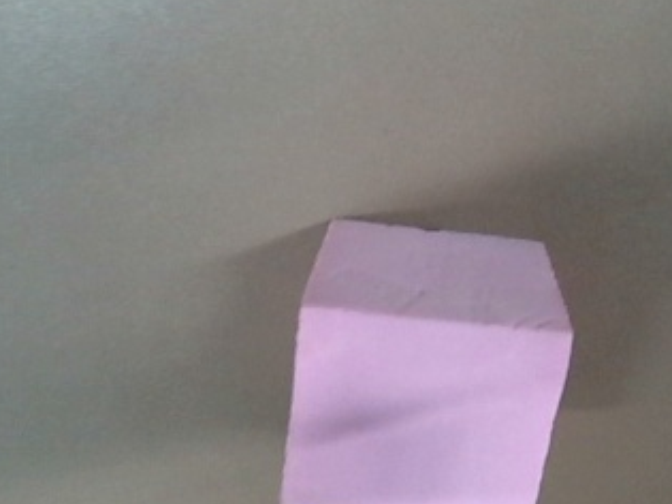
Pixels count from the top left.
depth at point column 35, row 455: 288 millimeters
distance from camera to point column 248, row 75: 231 millimeters
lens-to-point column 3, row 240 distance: 259 millimeters
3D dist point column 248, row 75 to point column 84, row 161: 55 millimeters
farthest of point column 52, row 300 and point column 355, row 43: point column 52, row 300
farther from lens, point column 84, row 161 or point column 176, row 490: point column 176, row 490
